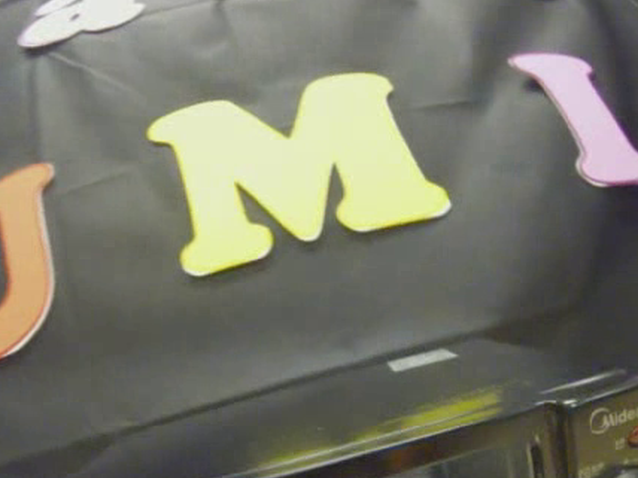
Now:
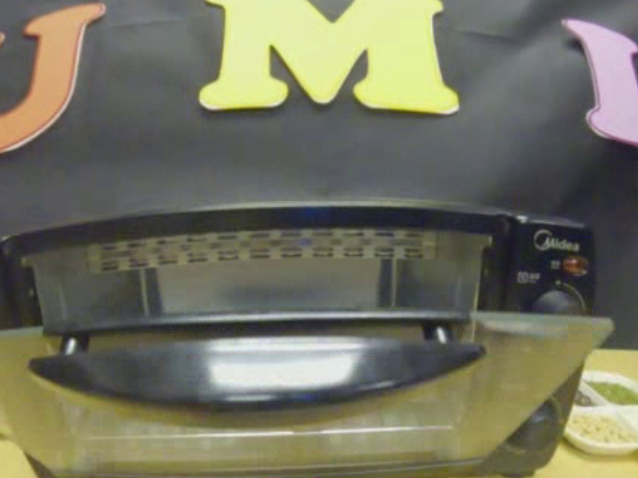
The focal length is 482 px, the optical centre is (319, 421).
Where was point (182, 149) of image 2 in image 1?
[184, 326]
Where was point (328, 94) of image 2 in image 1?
[314, 228]
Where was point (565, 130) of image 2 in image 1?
[562, 192]
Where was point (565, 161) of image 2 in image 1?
[576, 229]
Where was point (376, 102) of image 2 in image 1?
[365, 223]
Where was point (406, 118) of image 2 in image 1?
[401, 232]
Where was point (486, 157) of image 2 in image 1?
[496, 252]
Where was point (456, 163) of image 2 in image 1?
[469, 269]
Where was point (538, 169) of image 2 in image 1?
[553, 248]
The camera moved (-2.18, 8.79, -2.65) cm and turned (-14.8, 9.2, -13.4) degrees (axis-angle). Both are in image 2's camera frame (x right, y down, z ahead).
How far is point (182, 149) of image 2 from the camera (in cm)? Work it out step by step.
In image 1: (184, 326)
Lens distortion: too large to triangulate
Depth ≈ 51.0 cm
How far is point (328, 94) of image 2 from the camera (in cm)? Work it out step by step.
In image 1: (314, 228)
Lens distortion: too large to triangulate
Depth ≈ 49.3 cm
